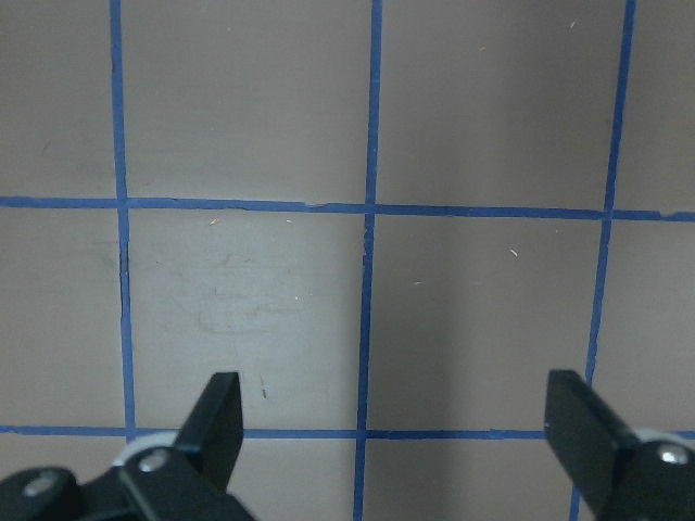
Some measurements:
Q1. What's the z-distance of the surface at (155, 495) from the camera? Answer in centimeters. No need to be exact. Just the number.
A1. 9

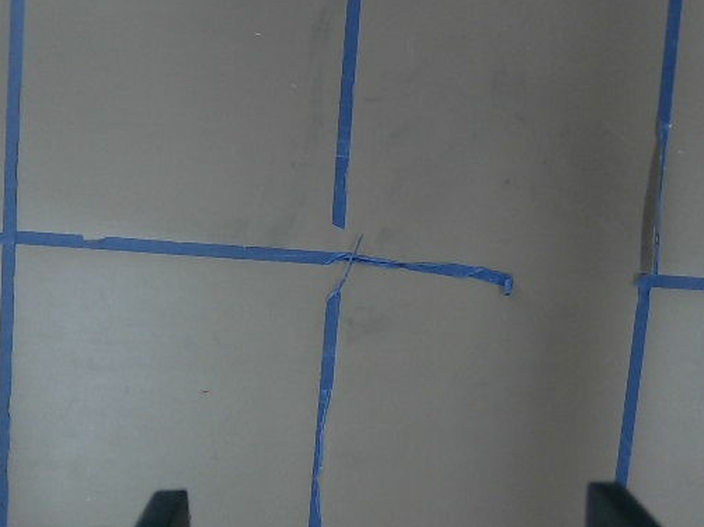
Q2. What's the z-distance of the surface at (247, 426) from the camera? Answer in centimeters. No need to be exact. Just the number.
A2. 50

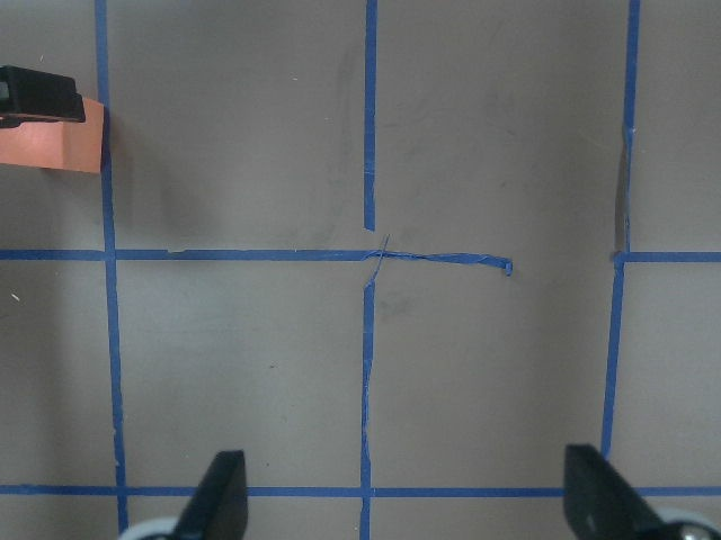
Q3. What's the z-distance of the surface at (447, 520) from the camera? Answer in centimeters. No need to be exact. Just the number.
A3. 53

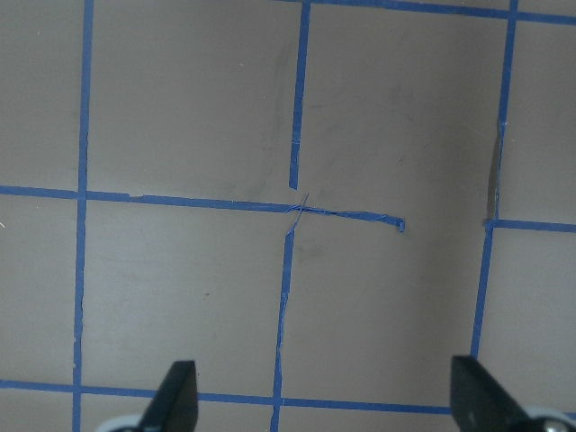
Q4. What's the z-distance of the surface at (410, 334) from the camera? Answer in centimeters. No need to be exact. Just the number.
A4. 51

